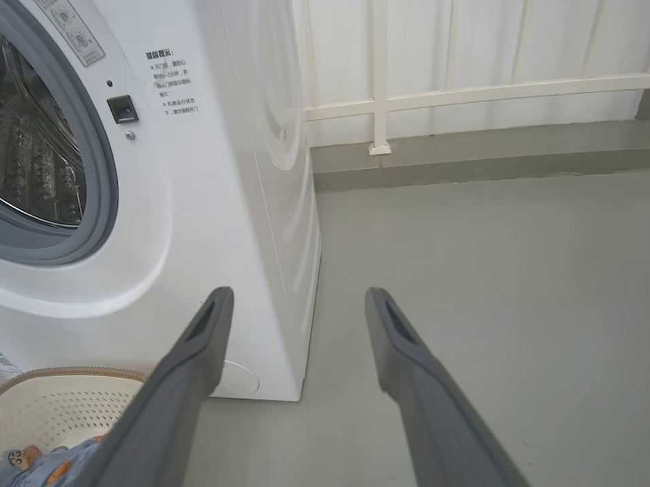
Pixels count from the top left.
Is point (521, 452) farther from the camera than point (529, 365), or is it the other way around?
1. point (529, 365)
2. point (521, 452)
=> 1. point (529, 365)
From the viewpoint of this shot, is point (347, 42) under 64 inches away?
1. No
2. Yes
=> 2. Yes
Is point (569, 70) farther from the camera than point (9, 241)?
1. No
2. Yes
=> 2. Yes
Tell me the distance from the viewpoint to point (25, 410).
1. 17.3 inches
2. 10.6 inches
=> 1. 17.3 inches
